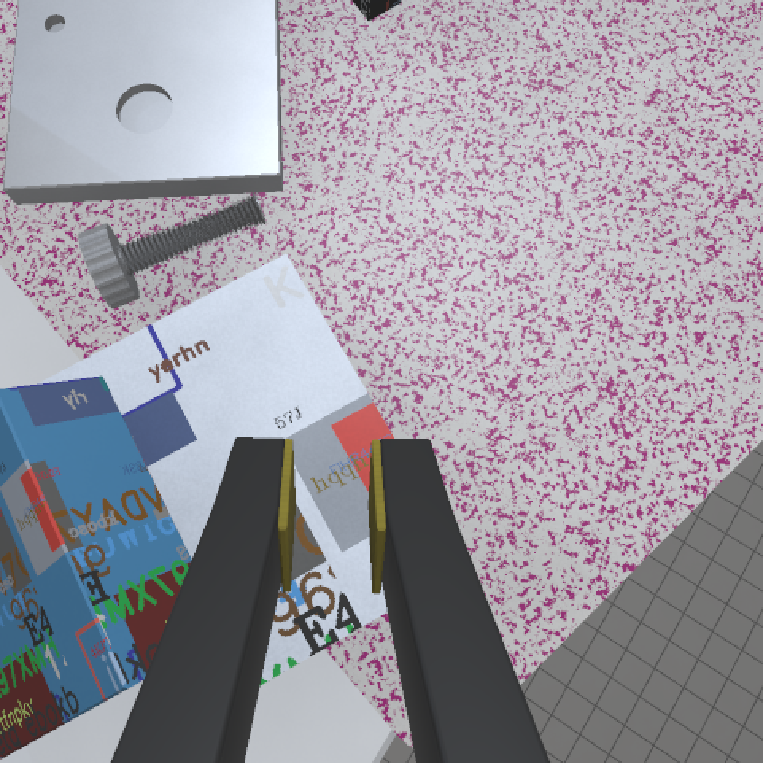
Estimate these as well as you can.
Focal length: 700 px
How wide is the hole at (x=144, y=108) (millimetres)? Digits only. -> 18
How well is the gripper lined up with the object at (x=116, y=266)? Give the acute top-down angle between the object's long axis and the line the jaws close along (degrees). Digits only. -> 23
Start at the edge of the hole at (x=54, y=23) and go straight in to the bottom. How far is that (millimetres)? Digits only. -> 4
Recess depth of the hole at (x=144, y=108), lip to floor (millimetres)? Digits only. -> 4
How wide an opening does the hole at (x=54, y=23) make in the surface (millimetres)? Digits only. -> 7
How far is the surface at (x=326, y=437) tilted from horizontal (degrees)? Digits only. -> 0
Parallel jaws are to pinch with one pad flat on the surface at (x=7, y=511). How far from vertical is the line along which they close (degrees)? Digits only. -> 39
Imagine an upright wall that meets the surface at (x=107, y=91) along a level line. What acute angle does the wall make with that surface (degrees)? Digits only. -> 90
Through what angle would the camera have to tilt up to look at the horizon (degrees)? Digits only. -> 76
